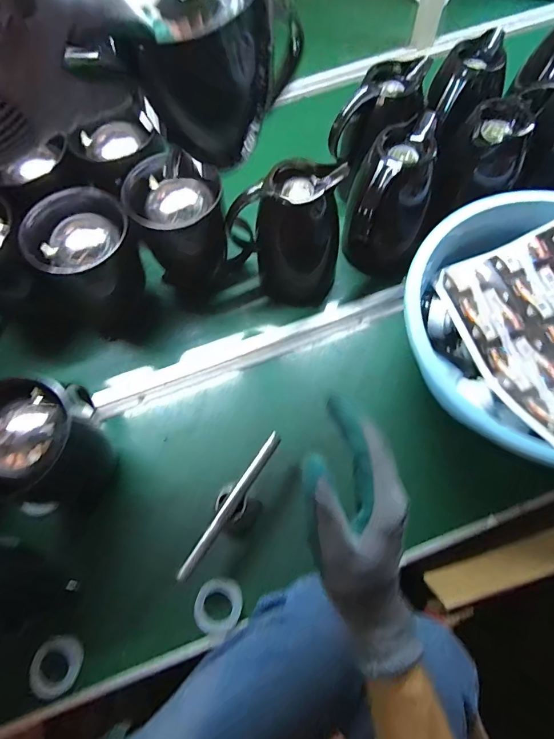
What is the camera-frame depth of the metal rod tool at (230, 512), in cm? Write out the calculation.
Opposite edges: (277, 435), (179, 582)
Physical size across the view ≈ 21.8 cm
Apparent size = sqrt((277 - 179)^2 + (582 - 435)^2) = 177 px
Focal length ≈ 400 px
Depth = focal length * physical size / apparent size = 400 * 21.8 / 177 = 49.3 cm
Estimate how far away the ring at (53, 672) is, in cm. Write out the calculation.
Opposite edges: (54, 635), (54, 700)
Physical size across the view ≈ 7.8 cm
Apparent size = 700 - 635 = 65 px
Depth = focal length * physical size / apparent size = 400 * 7.8 / 65 = 48.0 cm
